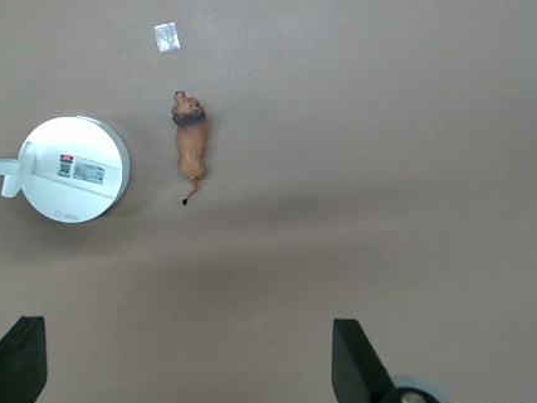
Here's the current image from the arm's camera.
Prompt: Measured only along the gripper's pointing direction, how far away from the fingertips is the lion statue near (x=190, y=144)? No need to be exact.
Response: 34 cm along the approach axis.

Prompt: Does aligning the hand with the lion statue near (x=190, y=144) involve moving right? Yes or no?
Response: no

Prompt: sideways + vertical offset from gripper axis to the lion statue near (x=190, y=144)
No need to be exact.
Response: Go 2 cm to the left and 3 cm up.

